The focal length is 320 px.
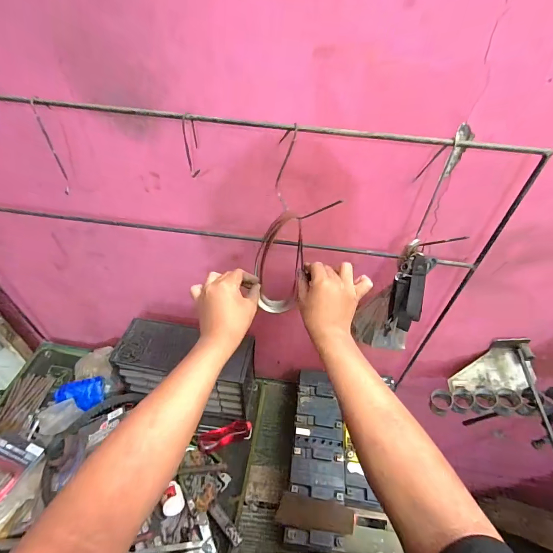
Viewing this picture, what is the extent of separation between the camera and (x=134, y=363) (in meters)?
0.69

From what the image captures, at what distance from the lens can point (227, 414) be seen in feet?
2.52

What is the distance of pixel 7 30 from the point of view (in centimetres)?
42.1

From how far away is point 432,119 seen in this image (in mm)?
415

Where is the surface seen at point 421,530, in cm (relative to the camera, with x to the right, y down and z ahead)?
(14.4, 25.1, 31.5)

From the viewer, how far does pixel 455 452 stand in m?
1.09

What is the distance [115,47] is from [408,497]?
0.63m

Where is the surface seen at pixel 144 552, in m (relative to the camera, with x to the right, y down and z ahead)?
(-0.245, 0.514, 0.593)

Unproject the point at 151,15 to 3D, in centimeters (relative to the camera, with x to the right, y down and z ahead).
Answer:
(-15.1, -31.5, 38.6)

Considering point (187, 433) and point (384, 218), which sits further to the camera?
point (384, 218)

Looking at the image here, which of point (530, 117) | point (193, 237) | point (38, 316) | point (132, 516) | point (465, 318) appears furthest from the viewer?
point (38, 316)

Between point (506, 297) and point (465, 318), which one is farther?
point (465, 318)

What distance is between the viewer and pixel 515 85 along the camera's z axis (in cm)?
37.9

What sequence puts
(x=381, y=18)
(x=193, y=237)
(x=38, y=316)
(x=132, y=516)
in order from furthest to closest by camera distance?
1. (x=38, y=316)
2. (x=193, y=237)
3. (x=381, y=18)
4. (x=132, y=516)

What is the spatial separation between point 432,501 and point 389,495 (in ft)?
0.14

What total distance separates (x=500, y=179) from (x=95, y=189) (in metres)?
0.64

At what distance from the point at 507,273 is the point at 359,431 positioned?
40.7 cm

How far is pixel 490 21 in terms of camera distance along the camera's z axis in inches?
13.51

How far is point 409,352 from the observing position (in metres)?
0.75

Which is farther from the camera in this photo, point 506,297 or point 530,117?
point 506,297

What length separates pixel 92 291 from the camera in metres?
0.80

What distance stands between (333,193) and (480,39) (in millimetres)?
244

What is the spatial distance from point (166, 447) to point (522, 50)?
585 mm
